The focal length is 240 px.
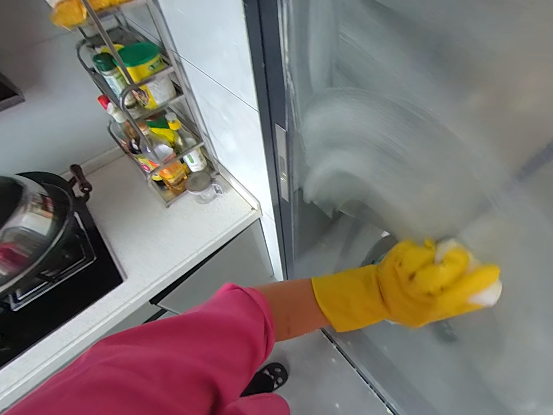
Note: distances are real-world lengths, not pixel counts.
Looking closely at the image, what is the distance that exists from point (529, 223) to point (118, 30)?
39.90 inches

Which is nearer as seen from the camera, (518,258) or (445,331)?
(518,258)

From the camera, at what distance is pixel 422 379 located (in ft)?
3.603

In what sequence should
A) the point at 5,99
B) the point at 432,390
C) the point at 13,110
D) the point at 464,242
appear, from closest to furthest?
the point at 464,242 < the point at 5,99 < the point at 13,110 < the point at 432,390

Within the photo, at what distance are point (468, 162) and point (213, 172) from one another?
780mm

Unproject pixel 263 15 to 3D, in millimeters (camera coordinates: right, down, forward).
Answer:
(-16, -233, 297)

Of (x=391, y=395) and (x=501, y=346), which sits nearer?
(x=501, y=346)

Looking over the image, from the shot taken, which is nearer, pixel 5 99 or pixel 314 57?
pixel 314 57

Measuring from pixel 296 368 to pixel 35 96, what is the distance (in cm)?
148.9

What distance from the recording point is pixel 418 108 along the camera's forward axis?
221 millimetres

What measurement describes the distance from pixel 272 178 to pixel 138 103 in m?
0.400

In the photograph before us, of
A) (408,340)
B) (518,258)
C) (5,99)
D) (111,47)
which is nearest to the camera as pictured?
(518,258)

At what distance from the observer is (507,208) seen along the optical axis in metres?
0.213

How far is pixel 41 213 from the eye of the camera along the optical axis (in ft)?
2.095

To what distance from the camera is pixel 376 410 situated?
3.600 feet

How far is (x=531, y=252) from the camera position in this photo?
0.729 ft

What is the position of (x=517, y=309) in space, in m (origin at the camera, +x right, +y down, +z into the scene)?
(0.264, 0.112, 0.268)

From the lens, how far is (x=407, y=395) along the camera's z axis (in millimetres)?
1070

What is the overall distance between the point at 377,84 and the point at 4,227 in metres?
0.777

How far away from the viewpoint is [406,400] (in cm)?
106.6

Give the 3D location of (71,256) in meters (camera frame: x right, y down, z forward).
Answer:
(-0.631, 0.152, 0.755)

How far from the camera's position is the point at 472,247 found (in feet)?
0.866

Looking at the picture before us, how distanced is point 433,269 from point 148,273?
0.702 meters
